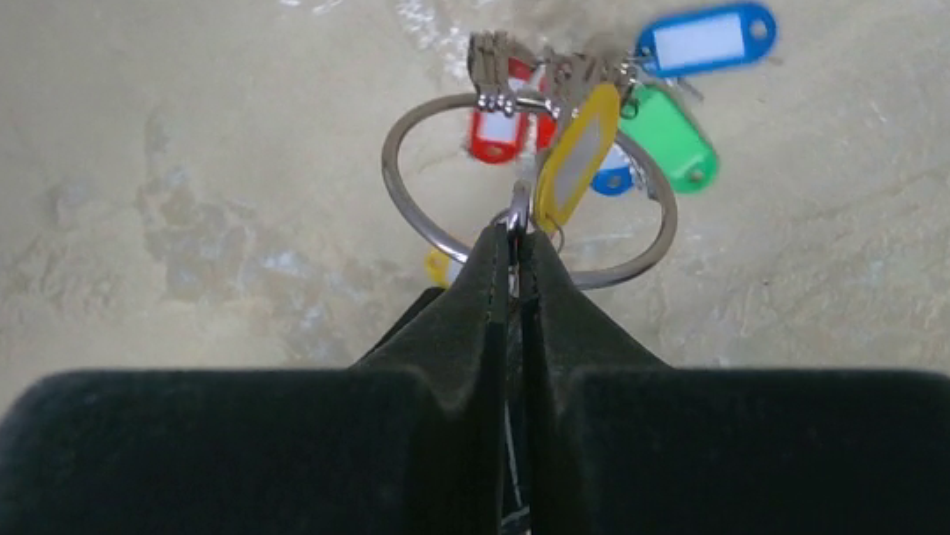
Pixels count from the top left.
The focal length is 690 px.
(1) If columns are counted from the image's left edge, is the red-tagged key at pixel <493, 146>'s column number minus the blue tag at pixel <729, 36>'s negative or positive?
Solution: negative
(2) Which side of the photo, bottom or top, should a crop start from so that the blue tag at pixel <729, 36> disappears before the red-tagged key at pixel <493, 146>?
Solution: top
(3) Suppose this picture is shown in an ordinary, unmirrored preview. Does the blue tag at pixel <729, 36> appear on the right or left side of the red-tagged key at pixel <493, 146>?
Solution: right
